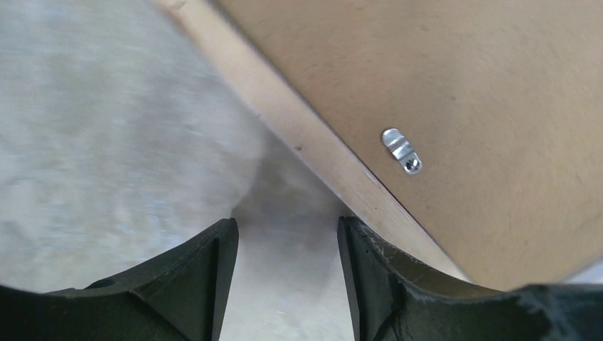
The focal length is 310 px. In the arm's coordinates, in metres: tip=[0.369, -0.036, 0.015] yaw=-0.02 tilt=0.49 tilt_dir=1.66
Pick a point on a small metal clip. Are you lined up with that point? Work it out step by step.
Small metal clip: pixel (395, 140)
Where the gripper would land: (291, 220)
Gap right in the image ~ 0.046 m
Gap up in the image ~ 0.043 m
Image right, in the arm's axes = (cos(yaw), sin(yaw)) = (cos(-0.02), sin(-0.02)) = (1.000, -0.020)
Image up, in the arm's axes = (-sin(yaw), cos(yaw)) = (0.020, 1.000)
Move = gap right * image right + gap up * image up = 0.046 * (1.000, -0.020) + 0.043 * (0.020, 1.000) = (0.047, 0.042) m
Target = tip + move = (0.369, -0.036) + (0.047, 0.042) = (0.416, 0.006) m
Length of the move = sqrt(0.047**2 + 0.042**2) = 0.063 m
Lined up (within 0.02 m)? 0.063 >= 0.02, so no
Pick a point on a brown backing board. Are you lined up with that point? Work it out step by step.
Brown backing board: pixel (470, 72)
Where the gripper would land: (291, 220)
Gap right in the image ~ 0.073 m
Gap up in the image ~ 0.070 m
Image right, in the arm's axes = (cos(yaw), sin(yaw)) = (cos(-0.02), sin(-0.02)) = (1.000, -0.020)
Image up, in the arm's axes = (-sin(yaw), cos(yaw)) = (0.020, 1.000)
Move = gap right * image right + gap up * image up = 0.073 * (1.000, -0.020) + 0.070 * (0.020, 1.000) = (0.074, 0.069) m
Target = tip + move = (0.369, -0.036) + (0.074, 0.069) = (0.443, 0.033) m
Length of the move = sqrt(0.074**2 + 0.069**2) = 0.101 m
Lined up (within 0.02 m)? 0.101 >= 0.02, so no
